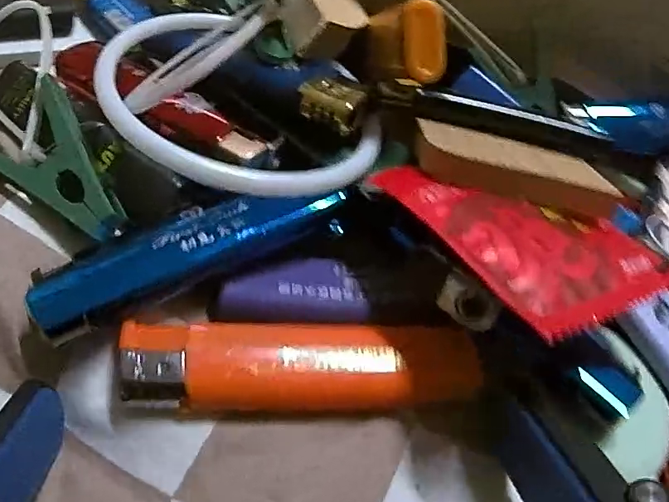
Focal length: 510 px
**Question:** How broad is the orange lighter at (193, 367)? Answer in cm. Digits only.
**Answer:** 1.9

